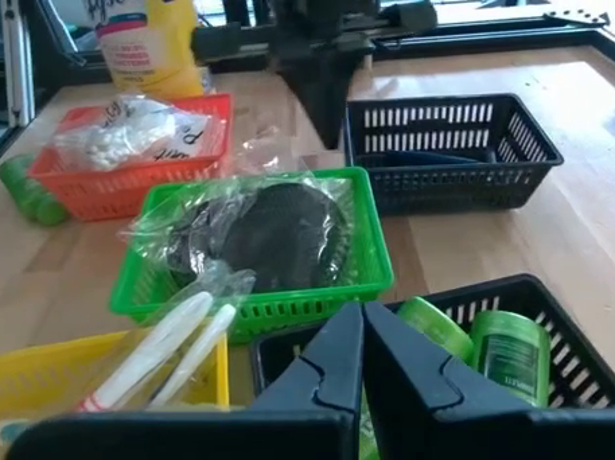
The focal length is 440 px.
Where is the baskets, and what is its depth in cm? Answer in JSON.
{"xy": [451, 148], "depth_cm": 41.0}
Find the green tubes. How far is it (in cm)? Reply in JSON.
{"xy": [508, 353], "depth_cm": 20.1}
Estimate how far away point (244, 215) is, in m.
0.275
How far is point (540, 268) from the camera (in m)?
0.309
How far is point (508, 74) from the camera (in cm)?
54.0
